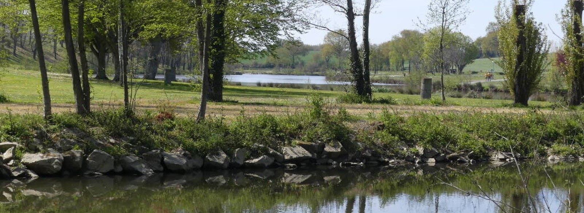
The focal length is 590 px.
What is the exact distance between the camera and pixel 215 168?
16.1 m

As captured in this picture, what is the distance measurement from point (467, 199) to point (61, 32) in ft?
106

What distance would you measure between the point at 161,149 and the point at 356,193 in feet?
17.5

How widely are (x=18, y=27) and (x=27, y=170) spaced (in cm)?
2739

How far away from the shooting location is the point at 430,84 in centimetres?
3189

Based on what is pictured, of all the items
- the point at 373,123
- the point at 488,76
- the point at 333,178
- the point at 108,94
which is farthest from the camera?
the point at 488,76

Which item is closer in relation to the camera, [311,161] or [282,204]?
[282,204]

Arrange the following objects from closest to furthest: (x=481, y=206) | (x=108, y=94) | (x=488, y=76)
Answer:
(x=481, y=206) → (x=108, y=94) → (x=488, y=76)

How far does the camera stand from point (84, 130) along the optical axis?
49.9ft

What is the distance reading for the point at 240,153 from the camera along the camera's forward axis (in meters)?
16.3

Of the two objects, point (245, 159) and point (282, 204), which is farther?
point (245, 159)

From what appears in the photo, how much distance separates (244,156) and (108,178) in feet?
12.0

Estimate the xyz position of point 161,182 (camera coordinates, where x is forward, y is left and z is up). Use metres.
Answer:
(14.43, 3.17, -1.83)

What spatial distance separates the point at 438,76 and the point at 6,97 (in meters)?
65.3

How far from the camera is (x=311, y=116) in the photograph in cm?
1822

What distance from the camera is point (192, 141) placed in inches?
625

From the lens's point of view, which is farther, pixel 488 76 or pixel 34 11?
pixel 488 76

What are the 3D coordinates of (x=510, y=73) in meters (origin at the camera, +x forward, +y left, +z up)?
(28.39, -10.42, 1.57)

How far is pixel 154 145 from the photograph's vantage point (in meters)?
15.6

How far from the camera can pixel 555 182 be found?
47.3 ft

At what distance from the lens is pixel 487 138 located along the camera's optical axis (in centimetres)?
1916

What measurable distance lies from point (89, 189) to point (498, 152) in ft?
40.6

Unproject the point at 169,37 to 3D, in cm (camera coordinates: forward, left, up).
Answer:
(4453, 918, 520)
